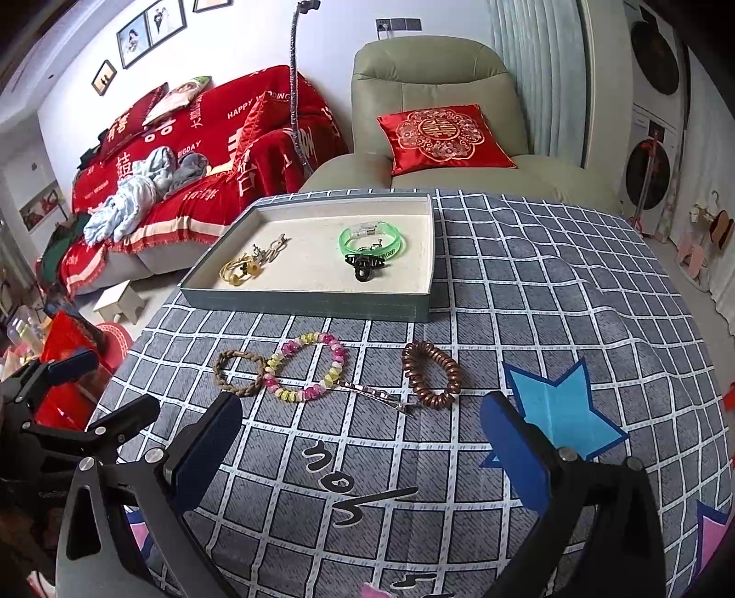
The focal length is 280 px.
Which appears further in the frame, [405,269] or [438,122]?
[438,122]

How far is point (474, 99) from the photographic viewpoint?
87.4cm

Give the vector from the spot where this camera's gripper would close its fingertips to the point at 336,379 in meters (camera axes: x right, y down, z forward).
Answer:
(-0.020, 0.016, 0.095)

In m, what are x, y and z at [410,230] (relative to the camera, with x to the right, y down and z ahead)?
(0.067, -0.111, 0.361)

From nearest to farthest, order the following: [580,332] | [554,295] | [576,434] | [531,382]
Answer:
[576,434] < [531,382] < [580,332] < [554,295]

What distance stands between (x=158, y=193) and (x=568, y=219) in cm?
162.8

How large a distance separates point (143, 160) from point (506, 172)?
6.527 feet

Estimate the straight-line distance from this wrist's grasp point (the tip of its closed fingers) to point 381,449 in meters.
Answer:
0.08

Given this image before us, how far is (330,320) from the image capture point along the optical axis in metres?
0.27

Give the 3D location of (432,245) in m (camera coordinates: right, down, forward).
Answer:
(0.076, -0.072, 0.286)

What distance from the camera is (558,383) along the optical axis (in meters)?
0.19

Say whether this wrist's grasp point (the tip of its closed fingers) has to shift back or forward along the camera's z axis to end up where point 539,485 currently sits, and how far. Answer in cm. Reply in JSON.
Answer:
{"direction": "back", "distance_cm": 7.3}

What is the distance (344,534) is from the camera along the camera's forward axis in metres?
0.14

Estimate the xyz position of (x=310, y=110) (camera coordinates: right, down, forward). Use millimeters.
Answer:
(-256, -1063, 1179)

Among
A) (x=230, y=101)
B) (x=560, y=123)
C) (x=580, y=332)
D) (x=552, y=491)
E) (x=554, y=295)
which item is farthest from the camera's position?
(x=230, y=101)

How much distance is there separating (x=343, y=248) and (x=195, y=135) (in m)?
1.64

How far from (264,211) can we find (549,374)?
459 mm

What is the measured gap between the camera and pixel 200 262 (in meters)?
0.33

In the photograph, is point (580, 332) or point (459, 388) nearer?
point (459, 388)

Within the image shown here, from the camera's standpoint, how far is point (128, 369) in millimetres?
260

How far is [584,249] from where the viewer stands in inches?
11.64

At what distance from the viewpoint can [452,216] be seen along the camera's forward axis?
0.38 m

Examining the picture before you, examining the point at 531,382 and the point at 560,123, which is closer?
the point at 531,382

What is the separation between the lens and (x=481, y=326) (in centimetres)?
24.0

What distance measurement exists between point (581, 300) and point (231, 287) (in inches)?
16.34

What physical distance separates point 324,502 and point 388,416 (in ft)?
0.26

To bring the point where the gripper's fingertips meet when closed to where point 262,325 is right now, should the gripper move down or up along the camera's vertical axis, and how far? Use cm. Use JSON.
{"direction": "up", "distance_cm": 2.5}
